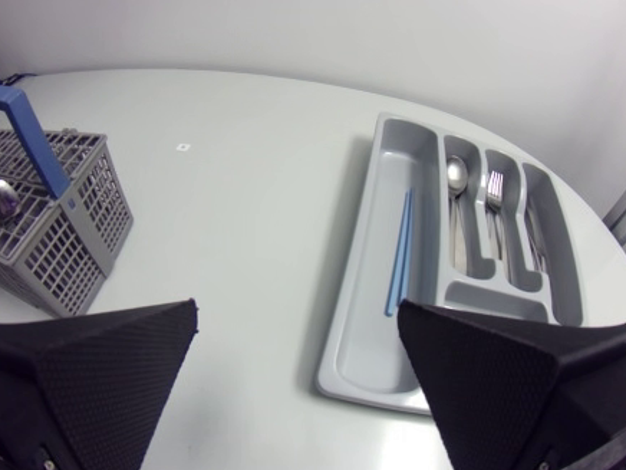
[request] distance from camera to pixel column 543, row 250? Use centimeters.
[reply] 36.0 centimeters
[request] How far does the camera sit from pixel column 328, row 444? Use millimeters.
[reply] 219 millimeters
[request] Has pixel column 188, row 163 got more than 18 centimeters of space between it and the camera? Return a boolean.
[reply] True
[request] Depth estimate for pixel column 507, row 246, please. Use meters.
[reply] 0.362 meters
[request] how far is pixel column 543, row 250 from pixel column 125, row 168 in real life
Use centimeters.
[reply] 57.6 centimeters
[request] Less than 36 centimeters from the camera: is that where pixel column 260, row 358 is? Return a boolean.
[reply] True
